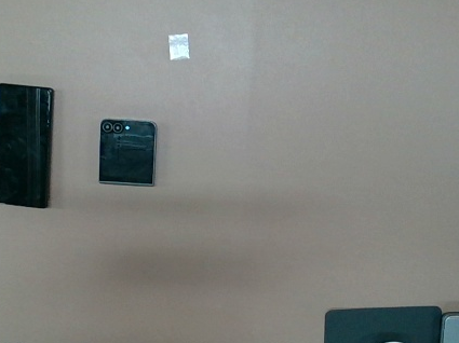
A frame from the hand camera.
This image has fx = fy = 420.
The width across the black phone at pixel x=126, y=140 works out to 2.8 inches.
